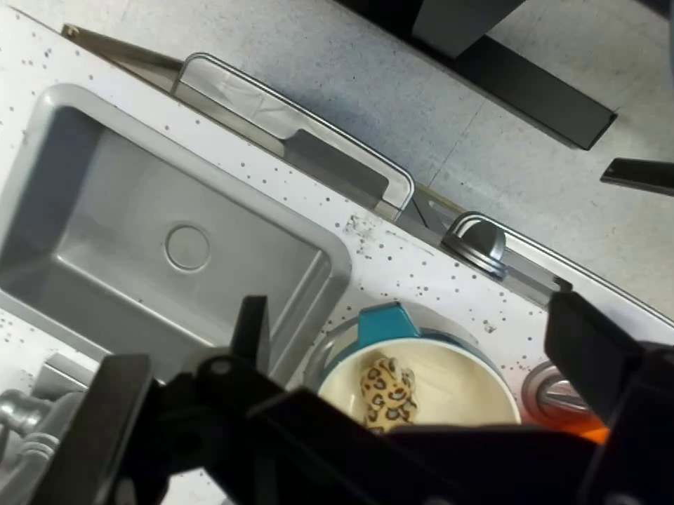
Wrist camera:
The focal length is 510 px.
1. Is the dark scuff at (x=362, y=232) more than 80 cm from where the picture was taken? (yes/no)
no
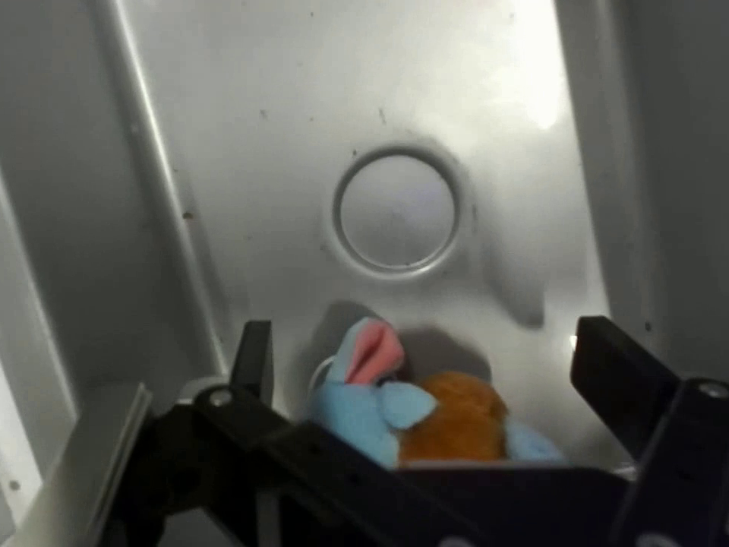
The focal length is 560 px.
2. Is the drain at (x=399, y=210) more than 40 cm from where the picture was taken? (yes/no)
no
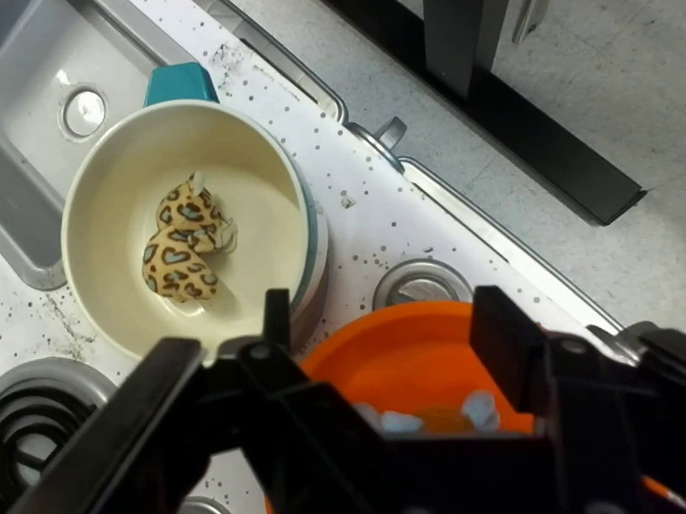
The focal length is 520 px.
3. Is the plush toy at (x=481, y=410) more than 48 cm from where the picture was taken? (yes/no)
no
